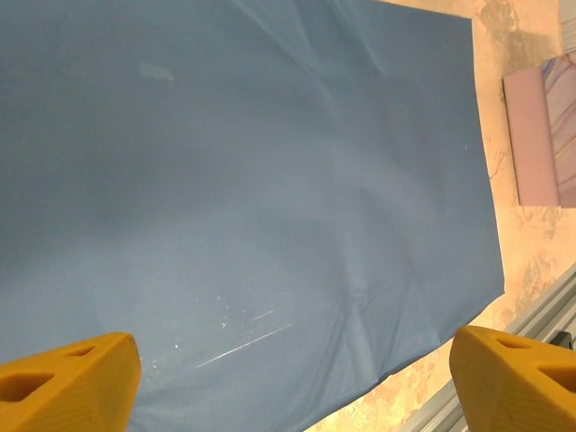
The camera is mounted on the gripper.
Operator: Along the viewing direction, how far away is the surface at [15, 341]? Answer in a sentence.
Robot: Along the camera's viewing axis, the surface at [15, 341] is 14.1 cm out.
Operator: Camera-to-surface at [414, 136] range? Answer in a sentence.
Robot: Relative to the camera, the surface at [414, 136] sits at a depth of 29.7 cm.
Operator: Which object, the surface at [412, 181] or the surface at [108, 58], has more distance to the camera? Answer in a sentence.
Robot: In this photo, of the surface at [412, 181] and the surface at [108, 58], the more distant one is the surface at [412, 181].
Operator: Next, the distance between the surface at [15, 341] and the surface at [412, 181]. Answer in a sentence.
Robot: The actual distance between the surface at [15, 341] and the surface at [412, 181] is close to 26.8 cm.
Operator: What's the distance to the surface at [315, 259] from the camera position? Answer in a sentence.
Robot: The surface at [315, 259] sits 23.2 cm from the camera.
Operator: How far back from the lens is the surface at [414, 419]? Answer in a sentence.
Robot: The surface at [414, 419] has a depth from the camera of 28.8 cm.
Operator: Find the depth of the surface at [277, 162]. Answer in a sentence.
Robot: The z-distance from the camera to the surface at [277, 162] is 21.7 cm.
